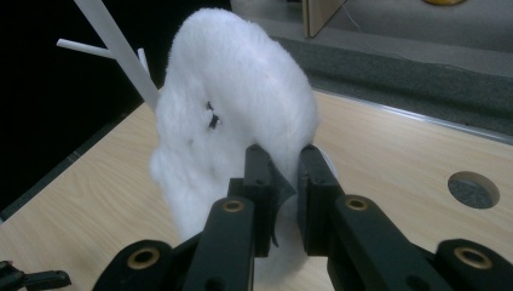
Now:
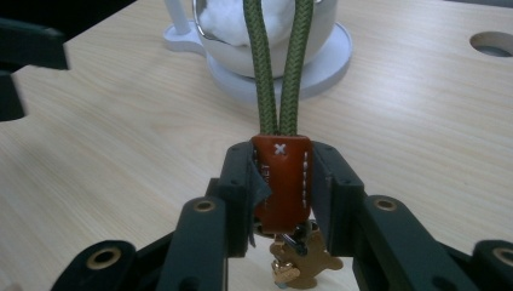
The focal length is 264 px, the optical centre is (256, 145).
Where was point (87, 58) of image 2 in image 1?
[106, 174]
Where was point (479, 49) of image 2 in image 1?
[458, 187]
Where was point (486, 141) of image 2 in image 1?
out of view
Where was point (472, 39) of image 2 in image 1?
[450, 178]
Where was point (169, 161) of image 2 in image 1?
out of view
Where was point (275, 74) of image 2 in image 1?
hidden
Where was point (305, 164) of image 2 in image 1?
moved
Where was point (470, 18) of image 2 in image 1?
[450, 151]
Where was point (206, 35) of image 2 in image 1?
hidden
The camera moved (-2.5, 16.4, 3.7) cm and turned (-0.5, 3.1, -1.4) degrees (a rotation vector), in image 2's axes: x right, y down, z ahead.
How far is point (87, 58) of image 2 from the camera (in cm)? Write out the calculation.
Same point in image 1: (106, 174)
Lens distortion: small
Corrected for the turn = (106, 174) rotated by (0.5, -3.1, 1.4) degrees = (86, 169)
Shift in y = 169 - 58 = 111 px
Pixels from centre = 169 - 145 = 24 px
Depth = (focal length * move down - pixels from centre * move ahead) / shift = (264 * 16.4 - 24 * 3.7) / 111 = (4329.6 - 88.8) / 111 = 4240.8 / 111 = 38.2 cm
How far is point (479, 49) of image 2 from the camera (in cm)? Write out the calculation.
Same point in image 1: (458, 187)
Lens distortion: small
Corrected for the turn = (458, 187) rotated by (0.5, -3.1, 1.4) degrees = (435, 188)
Shift in y = 188 - 49 = 139 px
Pixels from centre = 188 - 145 = 43 px
Depth = (focal length * move down - pixels from centre * move ahead) / shift = (264 * 16.4 - 43 * 3.7) / 139 = (4329.6 - 159.1) / 139 = 4170.5 / 139 = 30.0 cm
